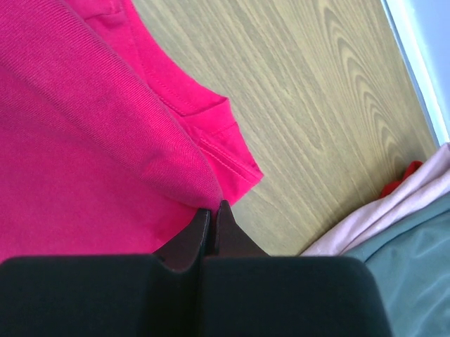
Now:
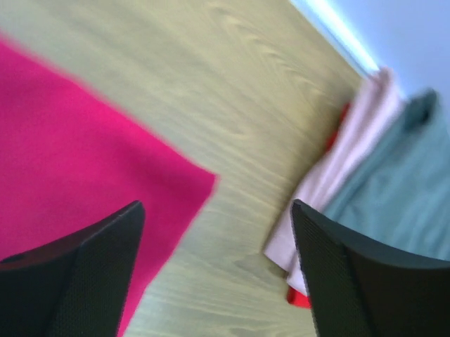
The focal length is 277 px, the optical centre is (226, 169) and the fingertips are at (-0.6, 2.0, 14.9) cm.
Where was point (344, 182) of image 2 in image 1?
[392, 224]
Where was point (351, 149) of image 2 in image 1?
[408, 199]
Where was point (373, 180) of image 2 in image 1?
[420, 233]
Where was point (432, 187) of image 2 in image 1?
out of view
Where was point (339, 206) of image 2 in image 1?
[381, 244]
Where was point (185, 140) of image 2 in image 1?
[276, 136]
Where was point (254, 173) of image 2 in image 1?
[316, 187]
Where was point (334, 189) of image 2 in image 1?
[381, 227]
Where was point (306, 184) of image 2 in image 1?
[356, 216]
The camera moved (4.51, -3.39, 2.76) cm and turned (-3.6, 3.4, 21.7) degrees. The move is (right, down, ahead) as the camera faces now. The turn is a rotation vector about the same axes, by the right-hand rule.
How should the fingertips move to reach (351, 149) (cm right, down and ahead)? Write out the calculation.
Match in image 1: (408, 199)
Lens distortion: small
With the camera's turn undone = (408, 199) rotated by (3.6, -3.4, -21.7) degrees = (381, 117)
Disparity in y = 117 - 149 = -32 px
Pixels from centre = 117 - 169 = -52 px
Depth = (focal length * move down - pixels from centre * move ahead) / disparity = (277 * (-3.39) - (-52) * 2.76) / (-32) = (-939.03 - (-143.52)) / (-32) = -795.51 / (-32) = 24.9 cm
Right of the camera = (x - centre x) * depth / focal length = (351 - 226) * 24.9 / 277 = 11.2 cm
Down from the camera = (y - centre y) * depth / focal length = (149 - 169) * 24.9 / 277 = -1.8 cm
From the fingertips = (right, down, depth) - fingertips = (11.2, -1.8, 24.9) - (-0.6, 2.0, 14.9) = (11.8, -3.8, 10.0) cm
Between the fingers? no
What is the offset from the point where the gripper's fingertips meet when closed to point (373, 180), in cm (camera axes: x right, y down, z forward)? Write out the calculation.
Match in image 1: (420, 233)
Lens distortion: small
With the camera's turn undone = (420, 233) rotated by (3.6, -3.4, -21.7) degrees = (402, 144)
Disparity in y = 144 - 180 = -36 px
Pixels from centre = 144 - 169 = -25 px
Depth = (focal length * move down - pixels from centre * move ahead) / disparity = (277 * (-3.39) - (-25) * 2.76) / (-36) = (-939.03 - (-69)) / (-36) = -870.03 / (-36) = 24.2 cm
Right of the camera ~ 13.0 cm
Down from the camera ~ 1.0 cm
From the fingertips = (right, down, depth) - fingertips = (13.0, 1.0, 24.2) - (-0.6, 2.0, 14.9) = (13.6, -1.0, 9.3) cm
Between the fingers? no
